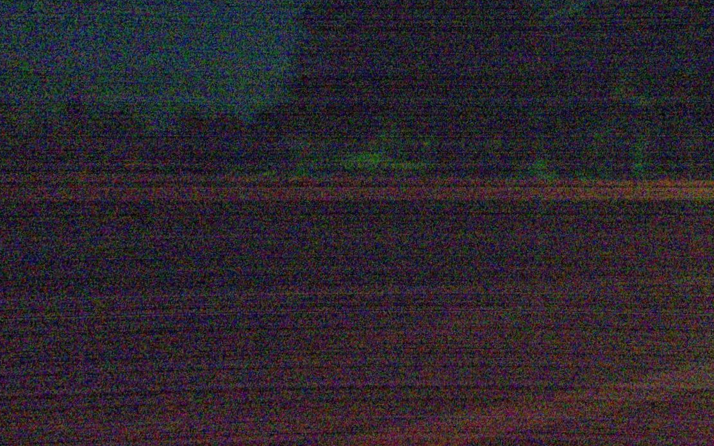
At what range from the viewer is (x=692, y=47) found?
110ft

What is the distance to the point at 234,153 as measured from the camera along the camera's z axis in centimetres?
3695

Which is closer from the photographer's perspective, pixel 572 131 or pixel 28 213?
pixel 28 213

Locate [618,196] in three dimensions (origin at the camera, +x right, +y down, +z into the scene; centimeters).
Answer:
(686, -64, 1586)

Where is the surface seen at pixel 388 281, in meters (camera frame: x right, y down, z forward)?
(0.37, 0.64, 7.34)

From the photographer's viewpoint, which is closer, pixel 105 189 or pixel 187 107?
pixel 105 189

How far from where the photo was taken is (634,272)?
25.4ft

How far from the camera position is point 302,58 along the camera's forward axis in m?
36.1

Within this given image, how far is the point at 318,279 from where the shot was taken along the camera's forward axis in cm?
739

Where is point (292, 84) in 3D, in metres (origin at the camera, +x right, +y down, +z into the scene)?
(-3.76, -7.95, 38.16)

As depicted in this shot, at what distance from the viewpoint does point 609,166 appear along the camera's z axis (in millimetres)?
38401

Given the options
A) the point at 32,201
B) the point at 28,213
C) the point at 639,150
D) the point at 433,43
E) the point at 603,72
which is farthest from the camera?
the point at 639,150

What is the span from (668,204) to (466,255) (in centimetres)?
1066

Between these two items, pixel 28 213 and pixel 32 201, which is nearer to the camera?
pixel 28 213

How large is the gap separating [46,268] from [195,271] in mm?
1748

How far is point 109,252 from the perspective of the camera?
9320mm

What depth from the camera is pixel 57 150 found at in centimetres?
8062

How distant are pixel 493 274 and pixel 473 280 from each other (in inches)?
21.6

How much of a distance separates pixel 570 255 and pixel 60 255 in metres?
7.09

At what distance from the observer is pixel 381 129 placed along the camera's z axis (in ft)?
126

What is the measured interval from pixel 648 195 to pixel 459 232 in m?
7.12

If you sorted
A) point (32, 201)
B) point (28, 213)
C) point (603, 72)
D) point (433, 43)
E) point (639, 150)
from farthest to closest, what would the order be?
point (639, 150)
point (603, 72)
point (433, 43)
point (32, 201)
point (28, 213)

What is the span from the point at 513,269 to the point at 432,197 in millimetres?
7267
